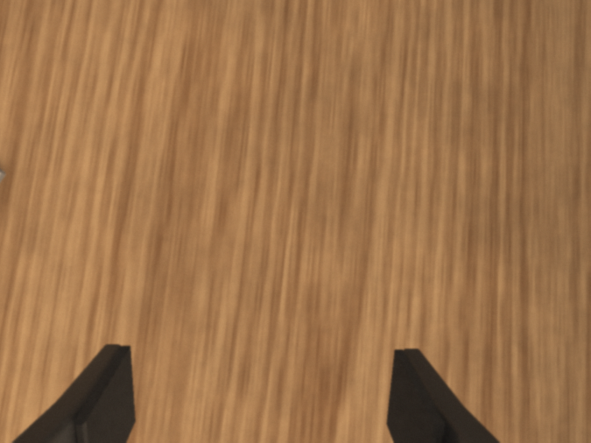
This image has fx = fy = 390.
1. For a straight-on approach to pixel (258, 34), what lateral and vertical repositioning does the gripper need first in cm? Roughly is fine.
0 to the left, 11 up
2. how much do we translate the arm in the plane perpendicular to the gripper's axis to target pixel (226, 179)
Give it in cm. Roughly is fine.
2 to the left, 3 up
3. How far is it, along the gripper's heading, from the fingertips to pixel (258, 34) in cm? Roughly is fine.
17
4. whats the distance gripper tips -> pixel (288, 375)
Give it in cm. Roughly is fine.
12
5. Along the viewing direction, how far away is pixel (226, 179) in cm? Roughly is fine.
22
